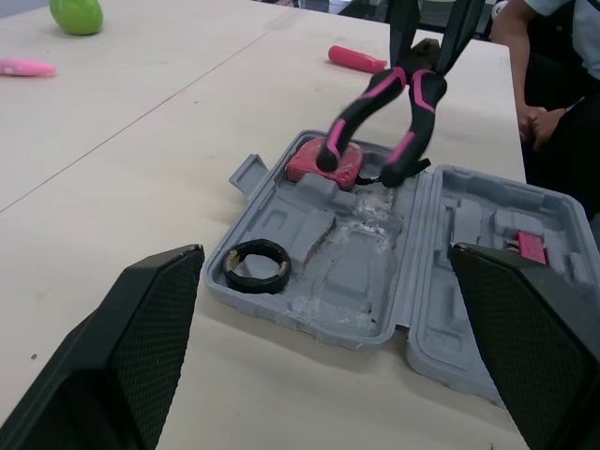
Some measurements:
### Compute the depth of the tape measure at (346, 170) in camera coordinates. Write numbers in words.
three hundred seven millimetres

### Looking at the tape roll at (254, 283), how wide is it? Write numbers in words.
forty-three millimetres

